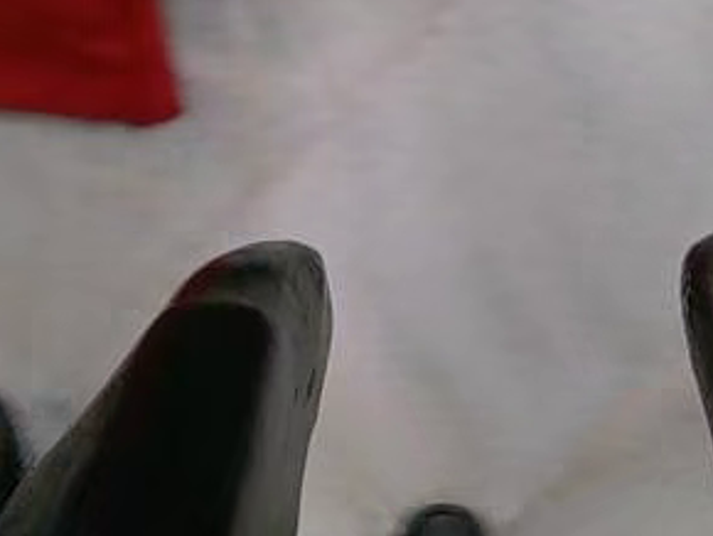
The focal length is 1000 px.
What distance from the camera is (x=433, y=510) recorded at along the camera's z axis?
645mm

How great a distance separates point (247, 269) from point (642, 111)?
592 mm

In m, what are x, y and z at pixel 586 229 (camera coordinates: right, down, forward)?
(0.149, -0.025, 0.639)

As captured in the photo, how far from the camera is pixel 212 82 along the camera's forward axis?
67.3 centimetres

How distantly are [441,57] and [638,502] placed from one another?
0.315m

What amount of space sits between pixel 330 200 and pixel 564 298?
166mm

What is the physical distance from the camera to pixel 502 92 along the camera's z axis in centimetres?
64.8

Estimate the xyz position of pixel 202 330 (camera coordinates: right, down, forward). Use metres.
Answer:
(-0.011, 0.005, 0.076)

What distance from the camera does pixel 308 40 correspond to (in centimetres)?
66.8

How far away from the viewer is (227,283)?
0.276ft

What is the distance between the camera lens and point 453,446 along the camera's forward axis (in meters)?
0.647

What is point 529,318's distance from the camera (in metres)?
0.643

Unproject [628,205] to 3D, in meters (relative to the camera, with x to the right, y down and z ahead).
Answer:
(0.177, -0.041, 0.635)

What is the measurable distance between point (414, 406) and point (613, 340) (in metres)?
0.135

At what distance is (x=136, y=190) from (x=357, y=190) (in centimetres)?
14.9

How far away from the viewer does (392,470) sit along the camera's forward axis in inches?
25.63

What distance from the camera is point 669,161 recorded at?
2.077 feet

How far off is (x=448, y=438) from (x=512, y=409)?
4.5cm
